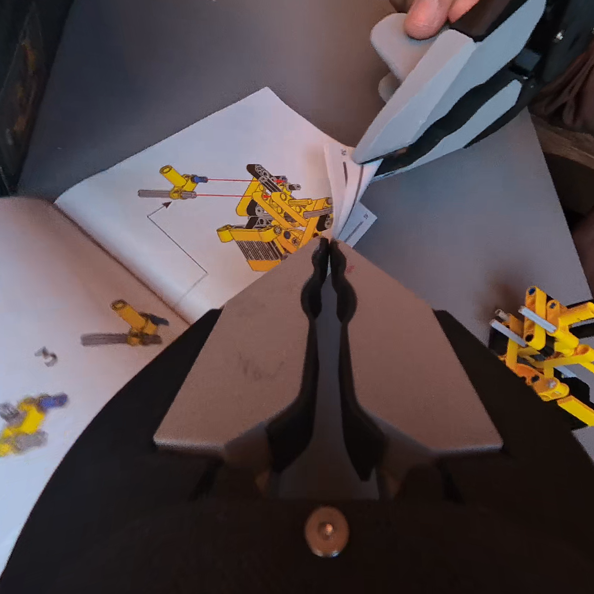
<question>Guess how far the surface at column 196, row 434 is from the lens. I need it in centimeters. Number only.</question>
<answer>7.0</answer>
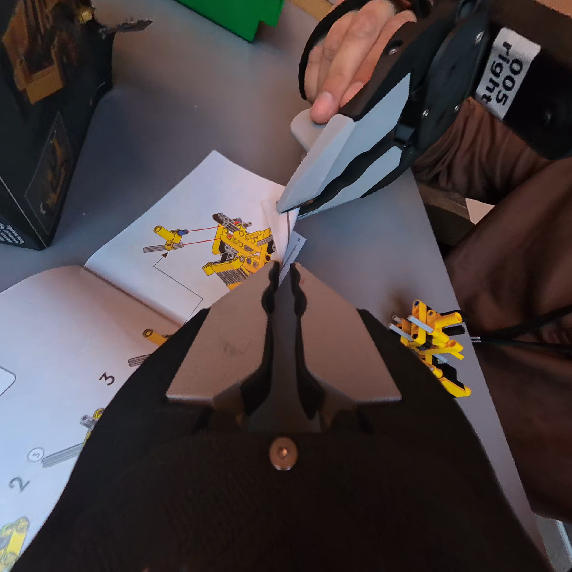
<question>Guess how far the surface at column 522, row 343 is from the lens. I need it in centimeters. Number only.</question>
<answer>27.7</answer>
